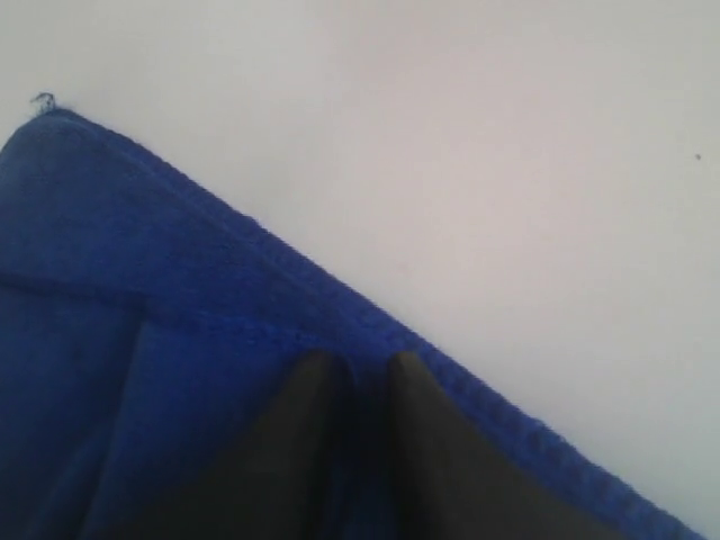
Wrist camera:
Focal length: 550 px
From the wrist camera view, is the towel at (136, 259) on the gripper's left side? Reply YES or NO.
YES
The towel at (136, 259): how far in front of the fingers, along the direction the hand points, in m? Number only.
0.053
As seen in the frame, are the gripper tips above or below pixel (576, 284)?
below
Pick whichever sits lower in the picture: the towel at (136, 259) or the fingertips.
the fingertips
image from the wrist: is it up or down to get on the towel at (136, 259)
up
